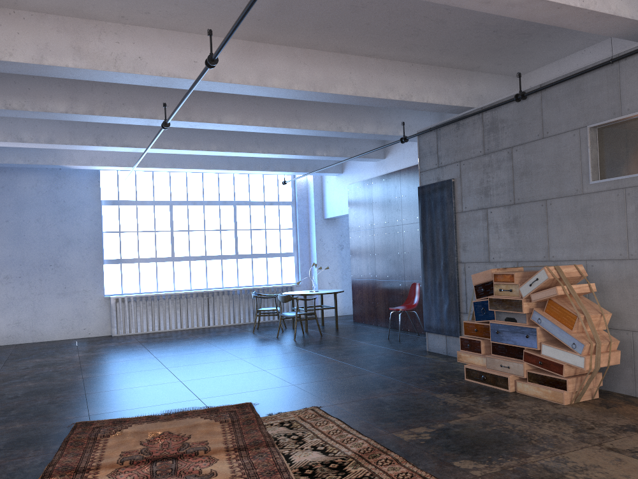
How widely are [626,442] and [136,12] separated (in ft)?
18.9

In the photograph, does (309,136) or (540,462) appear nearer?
(540,462)

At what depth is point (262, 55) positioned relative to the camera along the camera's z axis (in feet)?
21.4

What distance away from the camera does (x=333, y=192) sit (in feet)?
45.5

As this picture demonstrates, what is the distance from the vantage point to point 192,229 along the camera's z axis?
1359 cm

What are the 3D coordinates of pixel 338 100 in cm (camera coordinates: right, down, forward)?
(24, -176, 718)

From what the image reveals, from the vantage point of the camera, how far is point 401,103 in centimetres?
739

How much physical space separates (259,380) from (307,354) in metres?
1.85

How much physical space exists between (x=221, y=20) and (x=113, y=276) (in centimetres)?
839

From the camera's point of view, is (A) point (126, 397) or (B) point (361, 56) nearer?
(A) point (126, 397)

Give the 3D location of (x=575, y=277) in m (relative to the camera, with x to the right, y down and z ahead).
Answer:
(2.51, 0.37, 5.43)

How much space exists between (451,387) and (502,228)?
214 cm

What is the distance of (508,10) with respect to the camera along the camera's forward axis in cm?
468

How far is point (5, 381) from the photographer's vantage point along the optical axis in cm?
785

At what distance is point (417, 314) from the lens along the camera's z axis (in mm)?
10558

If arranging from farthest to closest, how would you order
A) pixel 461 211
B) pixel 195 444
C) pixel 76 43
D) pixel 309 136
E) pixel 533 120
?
pixel 309 136
pixel 461 211
pixel 533 120
pixel 76 43
pixel 195 444

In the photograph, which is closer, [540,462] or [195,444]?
[540,462]

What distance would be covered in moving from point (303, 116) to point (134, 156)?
14.5ft

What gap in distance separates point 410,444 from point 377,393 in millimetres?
1711

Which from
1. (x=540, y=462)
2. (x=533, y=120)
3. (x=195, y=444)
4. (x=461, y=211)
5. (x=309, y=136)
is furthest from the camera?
(x=309, y=136)

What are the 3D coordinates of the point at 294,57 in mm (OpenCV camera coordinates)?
(-290, -2137, 6684)

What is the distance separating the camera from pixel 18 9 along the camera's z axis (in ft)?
18.2

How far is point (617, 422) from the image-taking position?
4.56 metres
